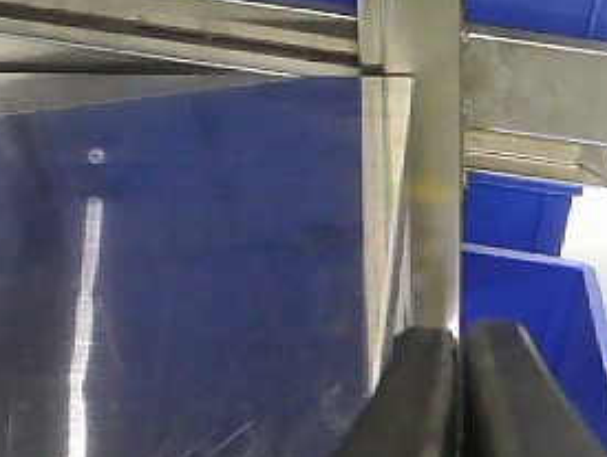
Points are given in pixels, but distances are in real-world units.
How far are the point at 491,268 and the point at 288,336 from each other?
87.2 centimetres

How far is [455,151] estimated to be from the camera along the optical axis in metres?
0.689

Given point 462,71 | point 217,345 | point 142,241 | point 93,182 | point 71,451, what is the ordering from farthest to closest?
point 462,71 > point 93,182 > point 142,241 > point 217,345 > point 71,451

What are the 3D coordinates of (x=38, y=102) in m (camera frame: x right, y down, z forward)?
(-0.151, -0.073, 0.651)

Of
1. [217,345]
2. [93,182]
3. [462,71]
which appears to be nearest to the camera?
[217,345]

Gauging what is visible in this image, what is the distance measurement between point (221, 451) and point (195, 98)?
0.320 m

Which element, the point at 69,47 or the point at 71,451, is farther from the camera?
the point at 69,47

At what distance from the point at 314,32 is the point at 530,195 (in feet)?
2.415

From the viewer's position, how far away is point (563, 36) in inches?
28.66

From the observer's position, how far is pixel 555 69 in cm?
71.3

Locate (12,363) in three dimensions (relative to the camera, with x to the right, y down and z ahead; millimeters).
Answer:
(-103, 47, 415)

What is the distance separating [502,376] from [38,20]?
26.55 inches

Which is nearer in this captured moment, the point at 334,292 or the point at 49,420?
the point at 49,420

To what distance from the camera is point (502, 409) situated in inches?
3.79

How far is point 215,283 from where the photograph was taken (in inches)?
17.98

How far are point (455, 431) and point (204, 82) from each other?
1.930 ft

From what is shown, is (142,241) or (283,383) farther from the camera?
(142,241)

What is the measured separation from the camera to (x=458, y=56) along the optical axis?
2.162 ft

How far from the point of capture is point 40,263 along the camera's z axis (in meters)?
0.478

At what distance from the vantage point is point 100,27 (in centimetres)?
73.4

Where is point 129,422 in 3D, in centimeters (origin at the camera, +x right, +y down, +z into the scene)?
(-5.7, 6.4, 38.1)

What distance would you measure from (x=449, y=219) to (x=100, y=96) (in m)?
0.231

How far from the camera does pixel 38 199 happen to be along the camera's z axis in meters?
0.534
